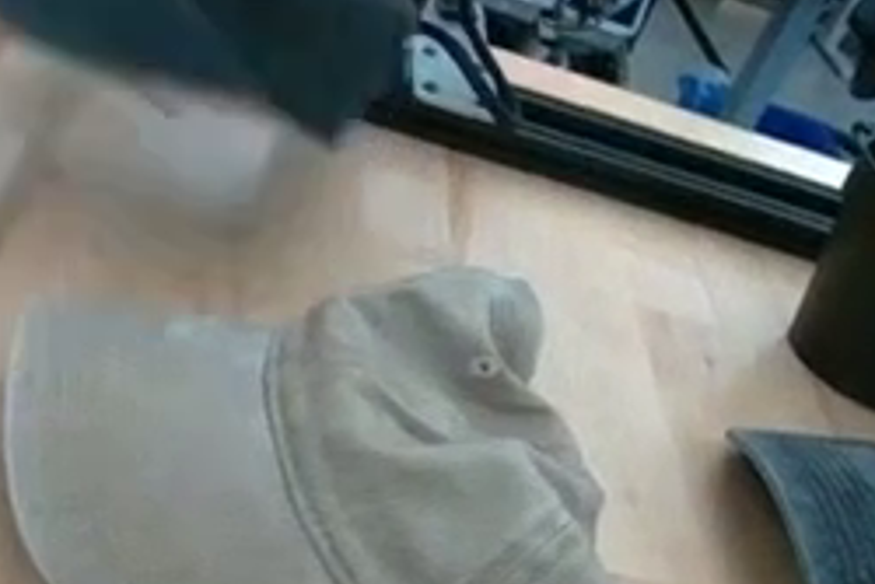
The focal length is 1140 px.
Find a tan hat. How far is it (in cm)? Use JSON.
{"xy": [341, 494], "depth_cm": 31.5}
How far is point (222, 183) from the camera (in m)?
0.522
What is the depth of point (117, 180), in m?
0.497
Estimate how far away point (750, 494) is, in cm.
45.5
